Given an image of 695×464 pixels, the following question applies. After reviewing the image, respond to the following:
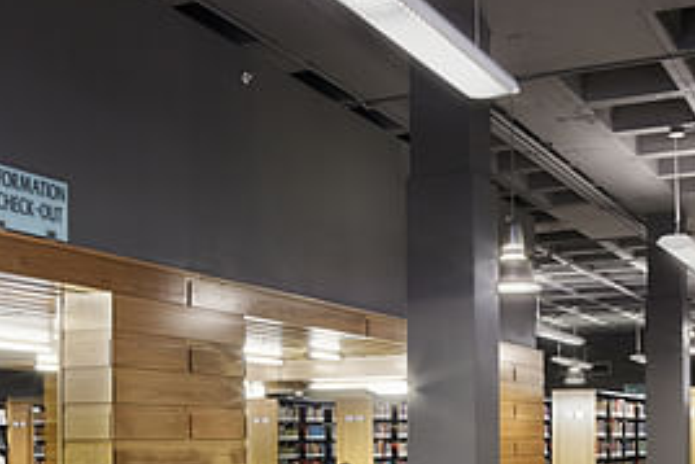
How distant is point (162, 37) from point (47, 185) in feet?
4.60

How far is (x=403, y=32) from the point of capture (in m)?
4.86

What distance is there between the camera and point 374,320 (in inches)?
364

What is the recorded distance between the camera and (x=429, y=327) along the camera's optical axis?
7.35 metres

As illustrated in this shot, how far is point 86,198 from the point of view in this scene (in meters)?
6.28

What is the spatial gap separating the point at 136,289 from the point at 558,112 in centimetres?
419

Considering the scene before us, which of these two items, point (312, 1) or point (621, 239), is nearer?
point (312, 1)

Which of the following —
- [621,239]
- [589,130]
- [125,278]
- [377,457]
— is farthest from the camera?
[377,457]

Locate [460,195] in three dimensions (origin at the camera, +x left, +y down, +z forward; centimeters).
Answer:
(-71, -23, 738)

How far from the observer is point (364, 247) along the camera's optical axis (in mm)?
9257

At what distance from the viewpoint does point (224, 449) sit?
7387 mm

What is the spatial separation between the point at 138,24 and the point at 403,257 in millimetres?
3810

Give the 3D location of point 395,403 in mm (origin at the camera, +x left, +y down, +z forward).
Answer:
(-725, 2582, 17522)

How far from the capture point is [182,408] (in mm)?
7030

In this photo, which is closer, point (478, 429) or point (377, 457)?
point (478, 429)

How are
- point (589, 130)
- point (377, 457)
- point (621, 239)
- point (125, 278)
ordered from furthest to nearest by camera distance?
point (377, 457), point (621, 239), point (589, 130), point (125, 278)

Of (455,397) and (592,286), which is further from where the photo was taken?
(592,286)

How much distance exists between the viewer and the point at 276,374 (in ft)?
44.2

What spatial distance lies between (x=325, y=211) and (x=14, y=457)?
8.97 meters

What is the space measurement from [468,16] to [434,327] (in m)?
1.92

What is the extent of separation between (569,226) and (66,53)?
29.8ft

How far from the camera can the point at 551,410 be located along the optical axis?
16.3 metres

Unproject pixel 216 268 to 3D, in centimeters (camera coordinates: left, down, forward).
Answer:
(82, 23, 740)
